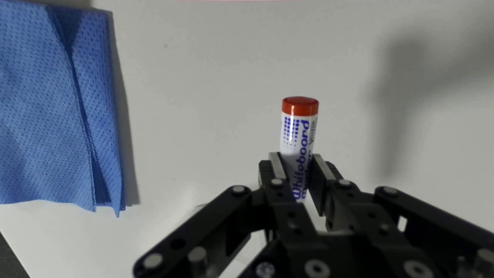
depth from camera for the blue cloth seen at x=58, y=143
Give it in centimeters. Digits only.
24.6
